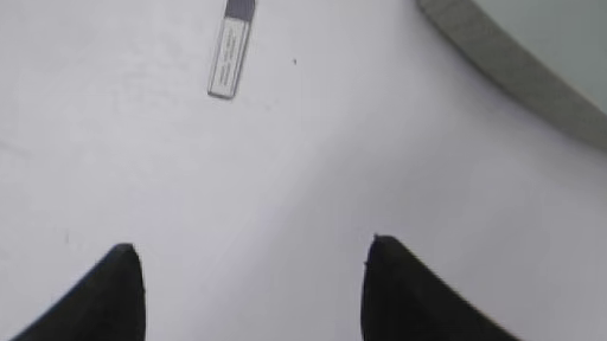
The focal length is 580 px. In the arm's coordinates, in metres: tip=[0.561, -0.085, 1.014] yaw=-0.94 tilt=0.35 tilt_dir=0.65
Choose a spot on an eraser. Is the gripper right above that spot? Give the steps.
Eraser: pixel (232, 42)
Where the gripper would land: (250, 177)
Gap right in the picture ~ -0.010 m
Gap up in the picture ~ 0.078 m
Picture right, in the arm's axes = (cos(yaw), sin(yaw)) = (cos(-0.94), sin(-0.94)) = (0.590, -0.808)
Picture up, in the arm's axes = (-sin(yaw), cos(yaw)) = (0.808, 0.590)
Move = gap right * picture right + gap up * picture up = -0.010 * (0.590, -0.808) + 0.078 * (0.808, 0.590) = (0.057, 0.054) m
New position = tip + move = (0.561, -0.085) + (0.057, 0.054) = (0.618, -0.031) m
Length of the move = sqrt(0.057**2 + 0.054**2) = 0.079 m
Lined up (within 0.02 m)? 0.079 >= 0.02, so no
